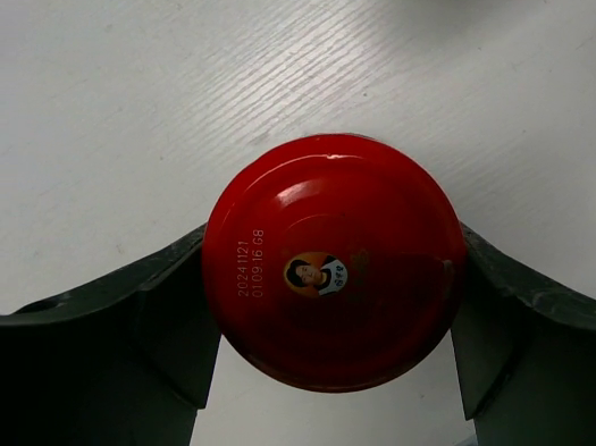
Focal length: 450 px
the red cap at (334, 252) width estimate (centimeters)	6.4
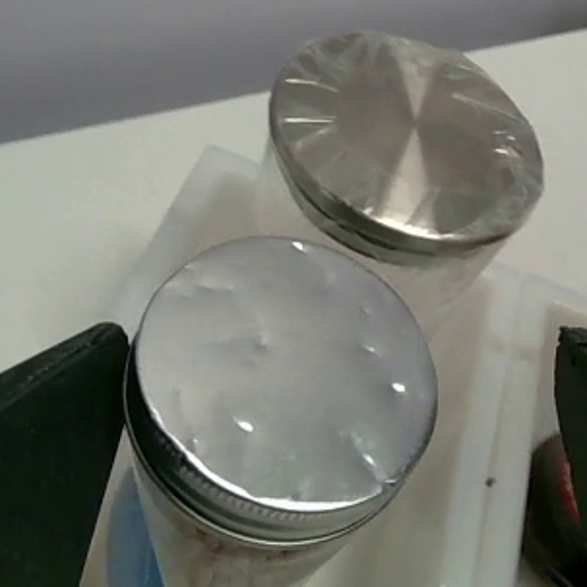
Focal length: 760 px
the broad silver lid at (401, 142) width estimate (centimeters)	6.4
